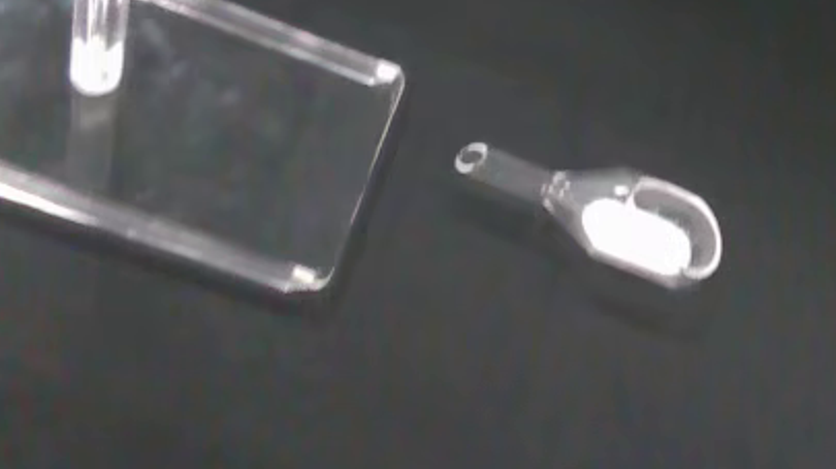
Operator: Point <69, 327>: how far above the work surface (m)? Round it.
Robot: Around 0.00 metres.
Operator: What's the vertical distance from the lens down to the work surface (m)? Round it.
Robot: Around 0.41 metres.
